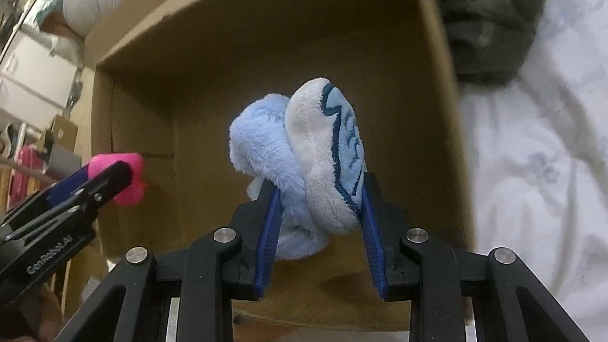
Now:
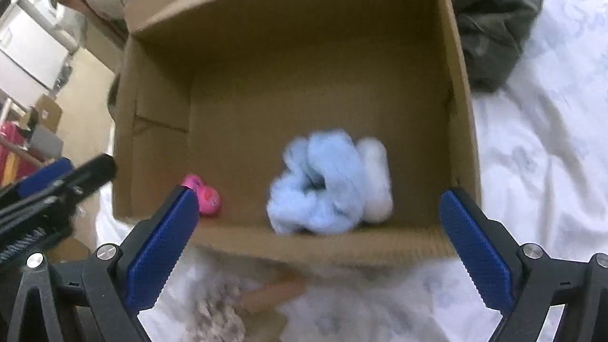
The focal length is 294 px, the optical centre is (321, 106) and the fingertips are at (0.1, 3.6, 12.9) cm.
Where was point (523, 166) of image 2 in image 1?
[542, 176]
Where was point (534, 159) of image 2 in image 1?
[555, 166]
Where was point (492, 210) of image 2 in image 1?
[504, 233]
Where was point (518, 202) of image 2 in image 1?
[535, 221]
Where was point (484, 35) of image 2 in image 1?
[487, 19]
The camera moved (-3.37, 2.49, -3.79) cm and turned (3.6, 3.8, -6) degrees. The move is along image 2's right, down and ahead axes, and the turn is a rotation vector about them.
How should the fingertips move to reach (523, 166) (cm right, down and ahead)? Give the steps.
In image 1: (542, 176)
Lens distortion: too large to triangulate
Depth by eye: about 21.0 cm
Right of the camera: about 17.7 cm
Down from the camera: about 5.2 cm
From the fingertips = (right, down, depth) - fingertips = (17.7, 5.2, 21.0) - (0.1, 3.6, 12.9) = (17.6, 1.6, 8.1) cm
Is that point where the fingertips would close? no
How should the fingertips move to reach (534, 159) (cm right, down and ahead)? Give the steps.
In image 1: (555, 166)
Lens distortion: too large to triangulate
Depth by eye: about 20.9 cm
Right of the camera: about 19.0 cm
Down from the camera: about 4.7 cm
From the fingertips = (right, down, depth) - fingertips = (19.0, 4.7, 20.9) - (0.1, 3.6, 12.9) = (18.9, 1.1, 8.0) cm
Is that point where the fingertips would close? no
